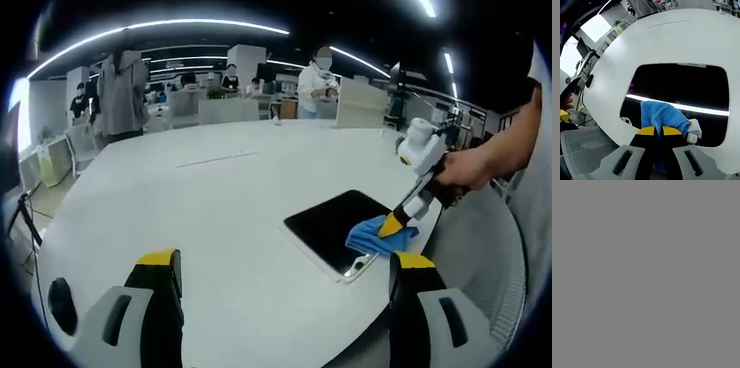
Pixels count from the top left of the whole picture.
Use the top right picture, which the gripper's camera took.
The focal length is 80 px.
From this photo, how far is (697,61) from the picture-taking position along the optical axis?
0.498 ft

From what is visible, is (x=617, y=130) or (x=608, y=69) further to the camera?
(x=608, y=69)

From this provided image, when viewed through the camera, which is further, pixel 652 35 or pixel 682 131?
pixel 652 35

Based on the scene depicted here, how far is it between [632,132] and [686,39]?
305 millimetres

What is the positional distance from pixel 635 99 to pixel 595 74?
1.513ft

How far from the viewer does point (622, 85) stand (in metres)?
0.232

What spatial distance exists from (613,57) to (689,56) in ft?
1.259

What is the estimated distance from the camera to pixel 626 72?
250 millimetres

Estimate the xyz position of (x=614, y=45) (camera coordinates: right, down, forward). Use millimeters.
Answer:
(-292, -368, 527)

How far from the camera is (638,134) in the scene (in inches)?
3.34

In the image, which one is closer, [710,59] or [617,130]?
[710,59]

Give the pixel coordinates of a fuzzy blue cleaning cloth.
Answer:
(662, 115)

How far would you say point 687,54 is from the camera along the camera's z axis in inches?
6.79

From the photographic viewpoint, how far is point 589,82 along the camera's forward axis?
42.6 cm

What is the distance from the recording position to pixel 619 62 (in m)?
0.312

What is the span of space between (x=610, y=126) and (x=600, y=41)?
16.294ft

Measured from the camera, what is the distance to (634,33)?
44.3 cm

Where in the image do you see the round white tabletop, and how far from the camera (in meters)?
[680, 41], 0.206 meters

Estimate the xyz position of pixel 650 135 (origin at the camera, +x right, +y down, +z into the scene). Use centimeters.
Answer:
(0.1, 5.4, 8.2)
